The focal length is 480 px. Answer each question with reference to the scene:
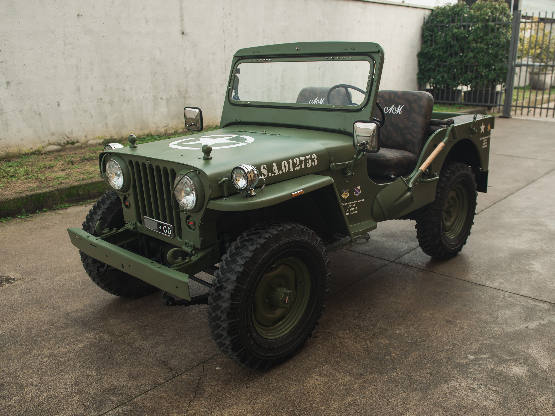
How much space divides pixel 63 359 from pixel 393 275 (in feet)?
8.26

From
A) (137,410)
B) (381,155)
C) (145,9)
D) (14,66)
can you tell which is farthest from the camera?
(145,9)

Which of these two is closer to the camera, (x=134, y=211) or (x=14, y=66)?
(x=134, y=211)

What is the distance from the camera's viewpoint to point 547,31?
54.5ft

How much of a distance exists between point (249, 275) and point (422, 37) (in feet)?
42.3

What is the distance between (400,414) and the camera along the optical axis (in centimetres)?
238

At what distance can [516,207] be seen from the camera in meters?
5.58

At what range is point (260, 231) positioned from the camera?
8.60ft

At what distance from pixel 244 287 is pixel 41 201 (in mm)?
3994

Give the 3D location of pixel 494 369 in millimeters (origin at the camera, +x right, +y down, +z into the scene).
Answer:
(1229, 916, 2719)

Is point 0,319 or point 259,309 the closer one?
point 259,309

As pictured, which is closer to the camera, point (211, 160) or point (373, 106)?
point (211, 160)

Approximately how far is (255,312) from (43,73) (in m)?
5.85

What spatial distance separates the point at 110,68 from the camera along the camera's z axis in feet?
25.1

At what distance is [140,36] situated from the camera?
790 centimetres

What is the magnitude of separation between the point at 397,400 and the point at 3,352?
7.67ft

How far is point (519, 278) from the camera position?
383 centimetres

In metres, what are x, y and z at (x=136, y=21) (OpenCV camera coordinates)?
(-2.28, -3.02, 7.80)

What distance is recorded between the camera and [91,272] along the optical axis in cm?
338

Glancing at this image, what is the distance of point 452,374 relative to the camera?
8.78 feet

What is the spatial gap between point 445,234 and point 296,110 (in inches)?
69.8

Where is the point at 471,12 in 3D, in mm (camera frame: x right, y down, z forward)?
(5007, -5062, 12392)

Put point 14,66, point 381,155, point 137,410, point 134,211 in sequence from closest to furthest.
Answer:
point 137,410, point 134,211, point 381,155, point 14,66
